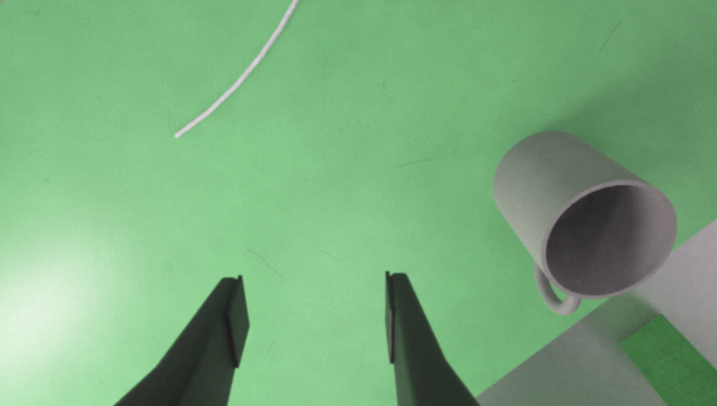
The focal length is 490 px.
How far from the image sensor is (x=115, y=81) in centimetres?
34.1

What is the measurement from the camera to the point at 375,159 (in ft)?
1.226

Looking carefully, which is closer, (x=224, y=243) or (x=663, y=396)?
(x=224, y=243)

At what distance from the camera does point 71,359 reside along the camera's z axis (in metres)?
0.441

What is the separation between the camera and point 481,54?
34.5 centimetres

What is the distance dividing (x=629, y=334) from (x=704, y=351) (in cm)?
28.9

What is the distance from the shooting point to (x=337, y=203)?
1.273 ft

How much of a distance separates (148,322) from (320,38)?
28.6 cm

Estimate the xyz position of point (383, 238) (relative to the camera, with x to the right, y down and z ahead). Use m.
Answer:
(0.020, 0.029, 0.403)

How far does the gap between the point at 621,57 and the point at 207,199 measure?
32.5 cm

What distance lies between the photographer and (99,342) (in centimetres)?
43.4

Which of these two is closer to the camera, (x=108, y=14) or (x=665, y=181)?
(x=108, y=14)

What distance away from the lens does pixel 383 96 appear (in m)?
0.354

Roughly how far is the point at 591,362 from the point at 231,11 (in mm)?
1705

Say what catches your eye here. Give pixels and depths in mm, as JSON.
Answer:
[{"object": "mug", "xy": [591, 230], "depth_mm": 370}]

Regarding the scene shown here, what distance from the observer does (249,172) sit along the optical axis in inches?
14.71

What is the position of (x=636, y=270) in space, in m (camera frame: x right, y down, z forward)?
(0.180, 0.044, 0.316)
